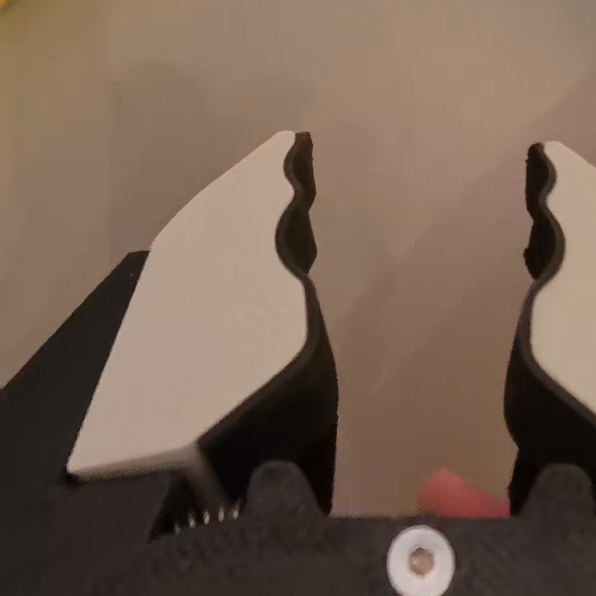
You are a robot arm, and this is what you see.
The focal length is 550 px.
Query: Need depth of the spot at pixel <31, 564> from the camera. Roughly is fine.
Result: 65 mm.
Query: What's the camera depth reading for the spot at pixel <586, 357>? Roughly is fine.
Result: 69 mm.
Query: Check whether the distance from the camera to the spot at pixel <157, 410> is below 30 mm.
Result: No.
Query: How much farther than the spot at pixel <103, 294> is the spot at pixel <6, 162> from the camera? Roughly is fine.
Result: 244 mm.
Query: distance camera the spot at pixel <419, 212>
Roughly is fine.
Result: 266 mm.
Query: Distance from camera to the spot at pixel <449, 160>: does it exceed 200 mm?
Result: Yes.
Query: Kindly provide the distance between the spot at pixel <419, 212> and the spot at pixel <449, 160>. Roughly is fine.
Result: 32 mm.
